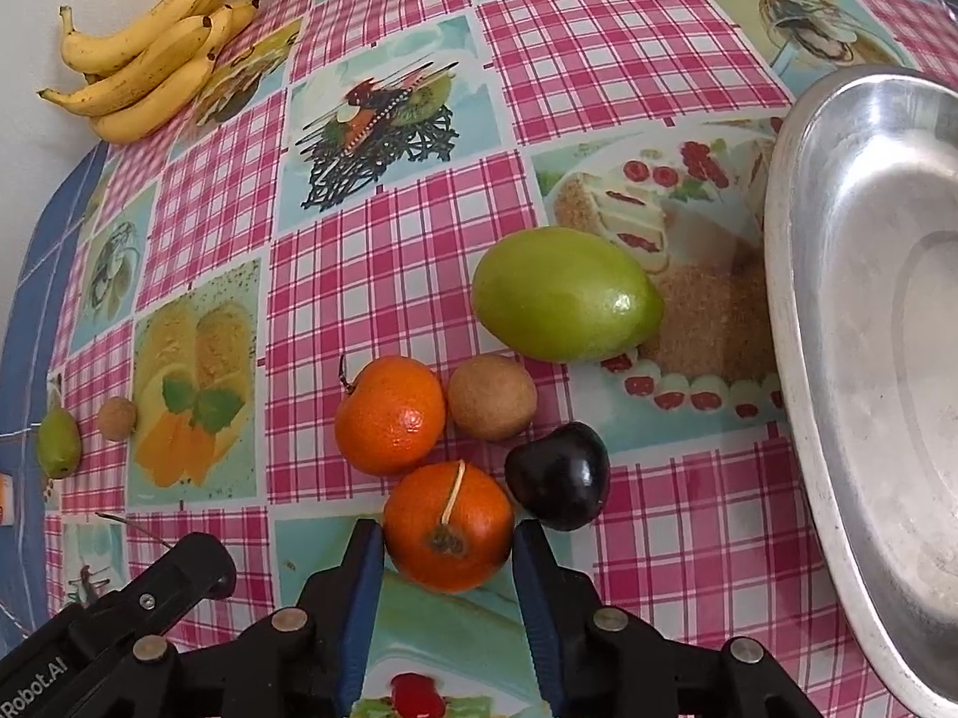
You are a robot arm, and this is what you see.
Q: Is the dark plum less than 2 inches in width?
A: Yes
Q: Camera directions only: what left/right, up/down and forward/back move takes the orange mandarin at pixel <447, 526> to the dark plum at pixel <559, 475>? In inches, please.
A: right: 1.2, up: 0.5 and forward: 0.1
Q: Would the brown round fruit at pixel <492, 397> be too wide to fit between fingers spread 3 inches apart?
A: No
Q: Considering the location of the dark plum at pixel <559, 475>, what displacement along the camera's left/right, up/down and forward/back would the brown round fruit at pixel <492, 397> need to reach it? In inches, please.
A: right: 0.7, down: 0.8 and back: 0.4
Q: which way does the orange mandarin move in the image to get to the green mango-like fruit at pixel <565, 295>, up or down?
A: up
